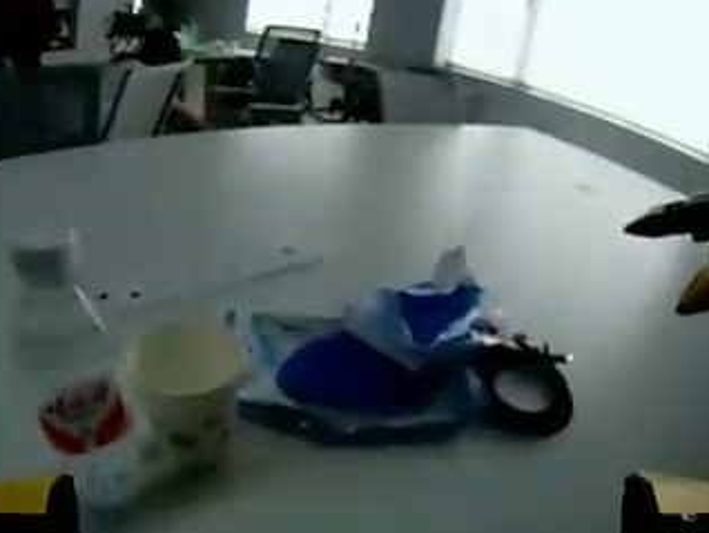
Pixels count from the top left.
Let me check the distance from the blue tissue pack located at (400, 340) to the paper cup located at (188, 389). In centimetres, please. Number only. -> 18.2
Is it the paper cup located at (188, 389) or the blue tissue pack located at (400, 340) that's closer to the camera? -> paper cup
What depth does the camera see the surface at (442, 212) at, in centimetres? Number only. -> 72.3
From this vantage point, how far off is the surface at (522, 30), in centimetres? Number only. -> 236.2
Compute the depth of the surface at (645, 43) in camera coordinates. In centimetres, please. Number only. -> 181.5
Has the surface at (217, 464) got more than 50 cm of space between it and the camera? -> no
